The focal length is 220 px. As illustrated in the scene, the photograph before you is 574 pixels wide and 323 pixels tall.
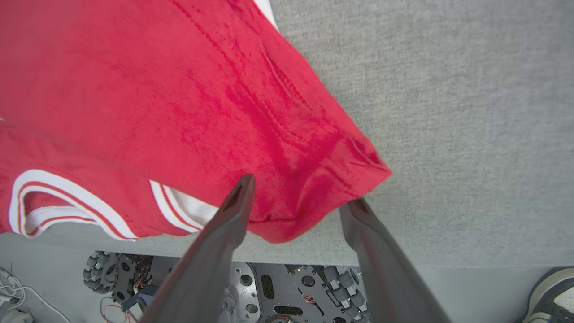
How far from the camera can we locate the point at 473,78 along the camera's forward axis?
0.102m

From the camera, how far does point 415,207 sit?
129 mm

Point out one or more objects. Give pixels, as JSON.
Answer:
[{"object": "perforated dark base plate", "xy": [287, 287]}]

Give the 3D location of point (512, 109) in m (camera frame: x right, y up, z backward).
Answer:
(0.112, 0.025, -0.103)

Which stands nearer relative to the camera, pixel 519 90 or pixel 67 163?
pixel 519 90

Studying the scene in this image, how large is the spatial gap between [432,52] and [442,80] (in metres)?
0.014

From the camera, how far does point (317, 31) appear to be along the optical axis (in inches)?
4.13

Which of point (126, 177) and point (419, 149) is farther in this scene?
point (126, 177)

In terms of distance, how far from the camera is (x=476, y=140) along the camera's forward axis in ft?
0.364

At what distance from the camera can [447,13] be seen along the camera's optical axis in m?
0.094

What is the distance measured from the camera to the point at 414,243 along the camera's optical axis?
0.141m

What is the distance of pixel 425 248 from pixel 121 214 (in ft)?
0.700

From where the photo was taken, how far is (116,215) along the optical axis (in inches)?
6.26

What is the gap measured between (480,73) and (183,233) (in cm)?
19.9

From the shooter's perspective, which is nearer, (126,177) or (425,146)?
(425,146)

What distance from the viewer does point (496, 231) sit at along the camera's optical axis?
128 mm

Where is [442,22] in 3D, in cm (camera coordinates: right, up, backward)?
(7.1, 6.2, -9.6)

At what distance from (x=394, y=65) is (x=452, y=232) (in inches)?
4.21
